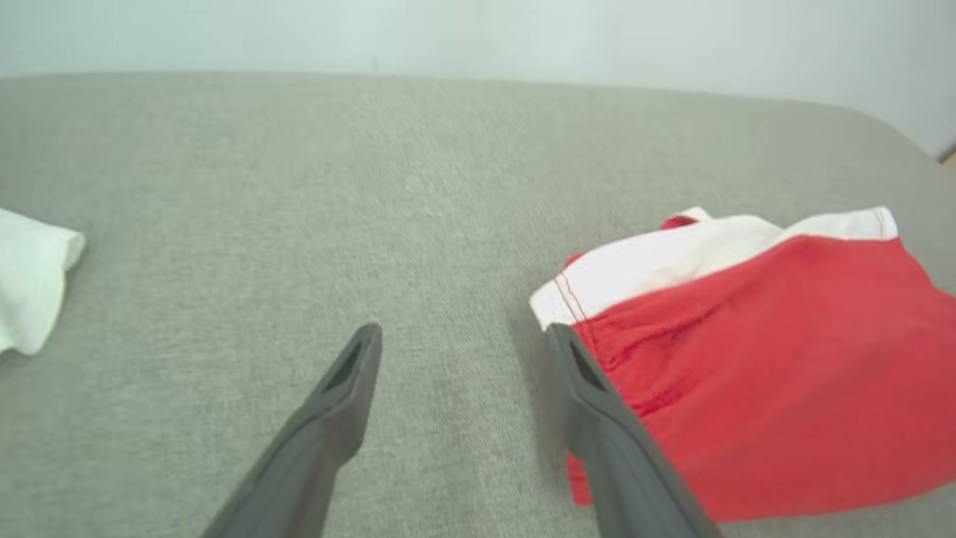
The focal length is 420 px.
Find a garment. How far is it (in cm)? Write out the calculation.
Location: (879, 375)
Edges: (758, 217), (783, 515)
Span in pixels = √((783 − 758)² + (515 − 217)²) = 299 px
Actual span ≈ 13.1 cm
Distance = focal length × actual span ÷ span in pixels = 420 × 13.1 ÷ 299 = 18.4 cm
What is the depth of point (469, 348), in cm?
17.9
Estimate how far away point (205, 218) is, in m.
0.198
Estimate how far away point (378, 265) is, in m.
0.197
